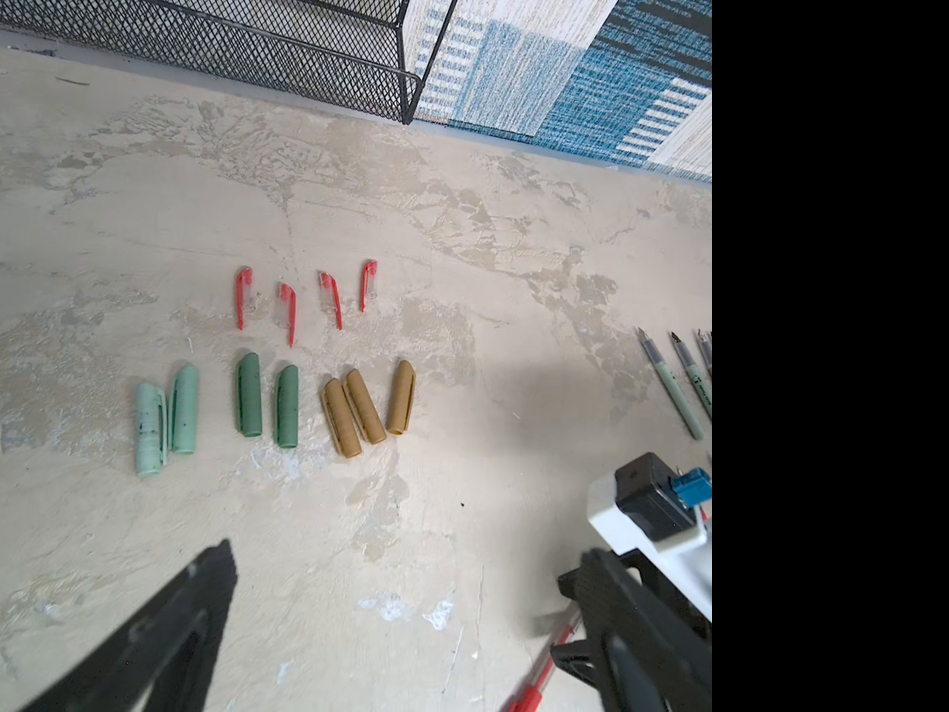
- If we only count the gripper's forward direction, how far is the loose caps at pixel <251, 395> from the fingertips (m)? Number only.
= 0.183
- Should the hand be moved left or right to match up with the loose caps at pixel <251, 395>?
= left
